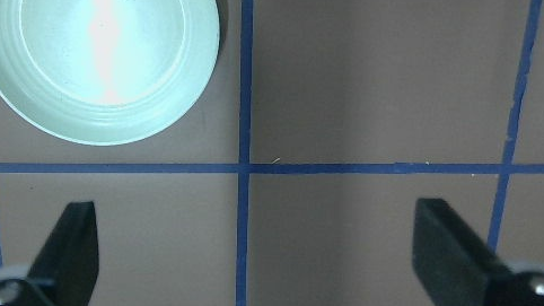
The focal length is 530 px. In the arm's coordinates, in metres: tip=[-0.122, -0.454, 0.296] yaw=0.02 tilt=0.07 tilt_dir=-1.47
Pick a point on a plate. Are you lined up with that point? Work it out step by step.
Plate: at (96, 26)
Spot straight below the gripper: (235, 30)
Offset right in the picture: about -0.117 m
Offset up in the picture: about 0.005 m
Picture right, in the arm's axes = (cos(yaw), sin(yaw)) = (cos(0.02), sin(0.02)) = (1.000, 0.020)
Picture up, in the arm's axes = (-sin(yaw), cos(yaw)) = (-0.020, 1.000)
Move = offset right * picture right + offset up * picture up = -0.117 * (1.000, 0.020) + 0.005 * (-0.020, 1.000) = (-0.117, 0.003) m
Goal = tip + move = (-0.122, -0.454) + (-0.117, 0.003) = (-0.239, -0.451) m
Length of the move = sqrt((-0.117)^2 + 0.003^2) = 0.117 m
Lined up (within 0.02 m)? 0.117 >= 0.02, so no
